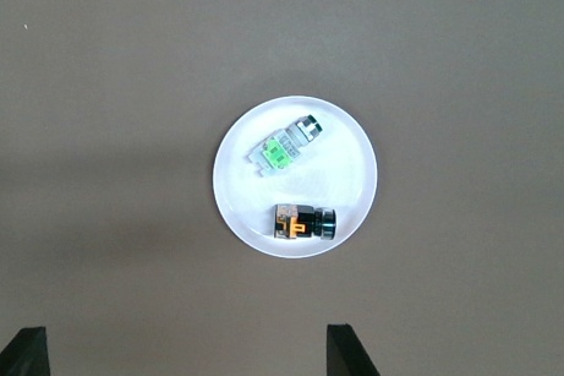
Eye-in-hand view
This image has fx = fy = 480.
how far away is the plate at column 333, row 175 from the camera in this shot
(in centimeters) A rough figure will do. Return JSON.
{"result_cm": 54}
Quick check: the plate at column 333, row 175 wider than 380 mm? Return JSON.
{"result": false}
